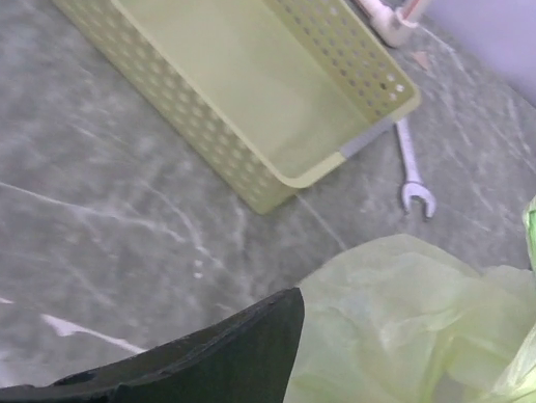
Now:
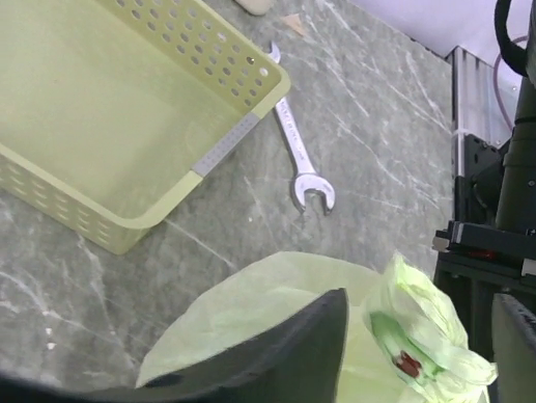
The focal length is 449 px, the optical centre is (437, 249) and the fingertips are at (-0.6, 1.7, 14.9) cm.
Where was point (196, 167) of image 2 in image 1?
[341, 150]
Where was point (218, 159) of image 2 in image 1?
[355, 149]
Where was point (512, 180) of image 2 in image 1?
out of view
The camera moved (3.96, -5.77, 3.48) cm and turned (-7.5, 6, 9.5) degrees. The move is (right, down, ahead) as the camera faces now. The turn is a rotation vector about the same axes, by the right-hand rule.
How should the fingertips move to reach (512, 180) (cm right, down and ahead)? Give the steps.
In image 1: out of view, so can't triangulate
Estimated depth ≈ 22.2 cm
Right of the camera = (x - centre x) * depth / focal length = (512 - 437) * 22.2 / 449 = 3.7 cm
Down from the camera = (y - centre y) * depth / focal length = (180 - 249) * 22.2 / 449 = -3.4 cm
From the fingertips = (right, down, depth) - fingertips = (3.7, -3.4, 22.2) - (-0.6, 1.7, 14.9) = (4.3, -5.1, 7.3) cm
If I closed now, would that point be between the fingertips? no
